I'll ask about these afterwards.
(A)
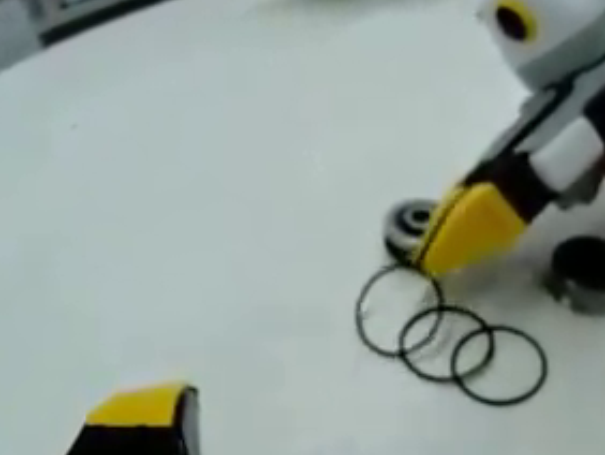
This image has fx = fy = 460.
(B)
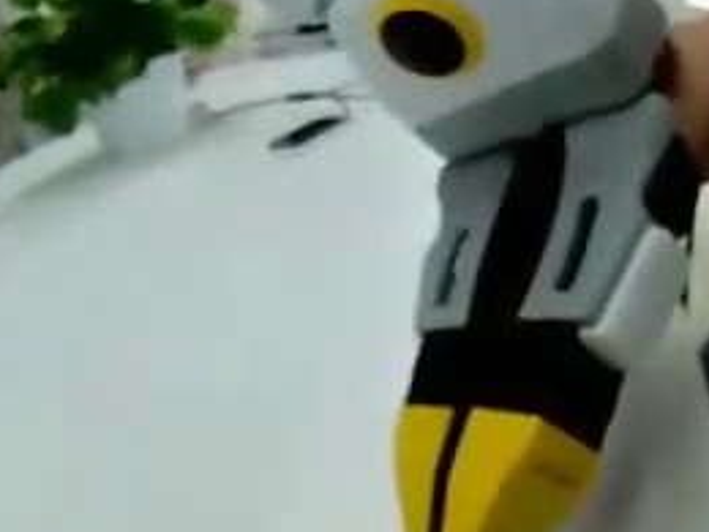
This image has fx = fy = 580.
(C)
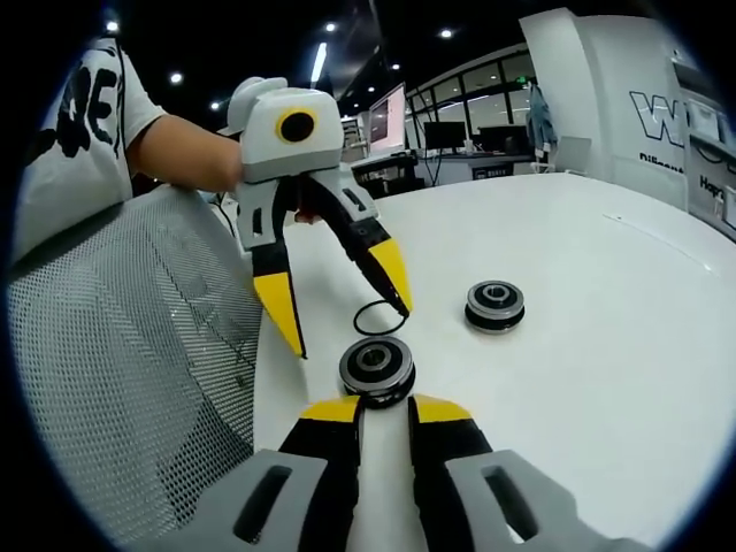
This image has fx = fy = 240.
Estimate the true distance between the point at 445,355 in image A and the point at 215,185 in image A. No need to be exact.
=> about 21 cm
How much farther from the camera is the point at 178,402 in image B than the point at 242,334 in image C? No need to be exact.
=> 4 cm
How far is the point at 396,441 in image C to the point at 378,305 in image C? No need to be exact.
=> about 12 cm
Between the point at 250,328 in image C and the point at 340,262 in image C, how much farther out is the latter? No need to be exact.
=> about 9 cm
